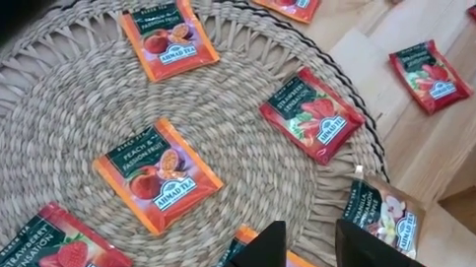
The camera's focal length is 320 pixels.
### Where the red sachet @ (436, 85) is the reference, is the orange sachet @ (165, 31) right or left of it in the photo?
Left.

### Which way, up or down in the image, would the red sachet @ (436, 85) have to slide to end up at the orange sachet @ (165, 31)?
Up.

